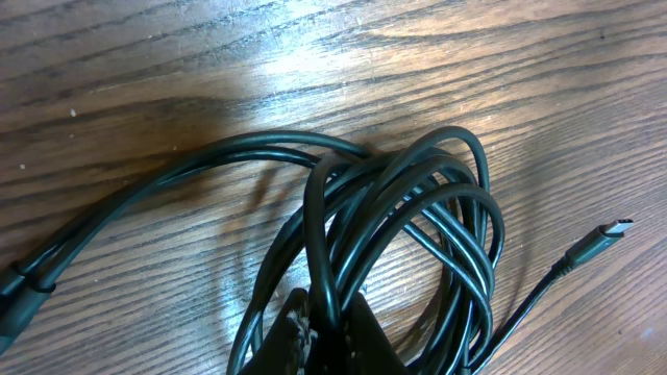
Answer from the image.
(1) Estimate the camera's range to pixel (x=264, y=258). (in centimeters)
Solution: 11.7 cm
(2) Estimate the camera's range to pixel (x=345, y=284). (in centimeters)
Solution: 8.4 cm
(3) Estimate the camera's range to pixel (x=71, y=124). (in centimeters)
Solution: 9.1 cm
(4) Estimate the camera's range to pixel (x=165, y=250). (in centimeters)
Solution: 11.1 cm
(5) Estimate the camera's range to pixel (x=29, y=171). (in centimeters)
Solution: 9.1 cm
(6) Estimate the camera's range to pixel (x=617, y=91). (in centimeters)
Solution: 16.8 cm
